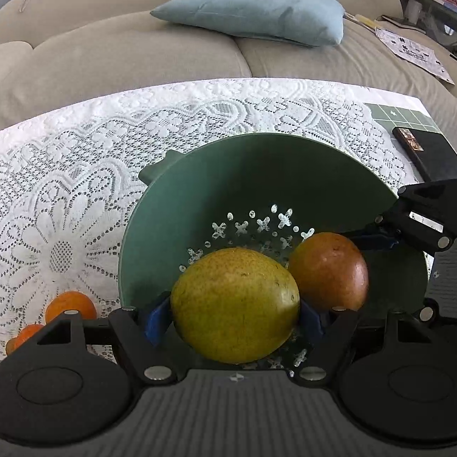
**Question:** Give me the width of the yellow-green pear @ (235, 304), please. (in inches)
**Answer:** I'd estimate 2.3 in.

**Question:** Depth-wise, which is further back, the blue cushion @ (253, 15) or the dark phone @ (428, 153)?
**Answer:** The farther one is the blue cushion.

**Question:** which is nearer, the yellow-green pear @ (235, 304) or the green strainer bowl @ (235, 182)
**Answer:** The yellow-green pear sits closer.

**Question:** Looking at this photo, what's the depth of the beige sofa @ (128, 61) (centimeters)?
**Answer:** The camera is 40.7 cm from the beige sofa @ (128, 61).

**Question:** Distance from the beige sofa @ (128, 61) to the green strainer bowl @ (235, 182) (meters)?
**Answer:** That's roughly 0.417 m.

